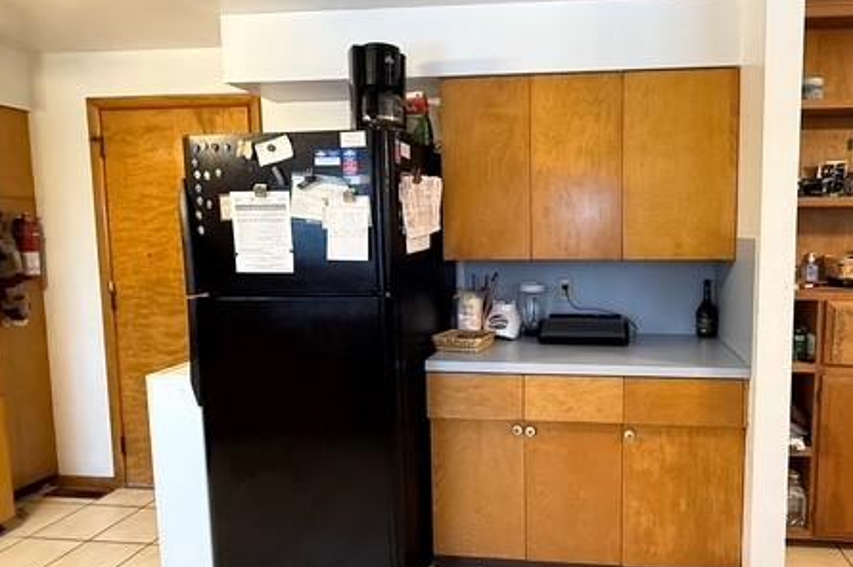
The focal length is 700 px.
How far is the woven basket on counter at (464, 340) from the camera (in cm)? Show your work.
Endpoints: (432, 341), (494, 341)
Physical span ~ 24.9 cm
Span in pixels = 494 - 432 = 62 px
Depth = focal length * physical span / span in pixels = 700 * 24.9 / 62 = 281.1 cm
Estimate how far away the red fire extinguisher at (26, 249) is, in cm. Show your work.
Endpoints: (24, 213), (34, 278)
Physical span ~ 33.4 cm
Span in pixels = sqrt((34 - 24)**2 + (278 - 213)**2) = 66 px
Depth = focal length * physical span / span in pixels = 700 * 33.4 / 66 = 354.2 cm
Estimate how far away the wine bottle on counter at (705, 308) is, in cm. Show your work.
Endpoints: (706, 278), (706, 338)
Physical span ~ 26.6 cm
Span in pixels = 338 - 278 = 60 px
Depth = focal length * physical span / span in pixels = 700 * 26.6 / 60 = 310.3 cm
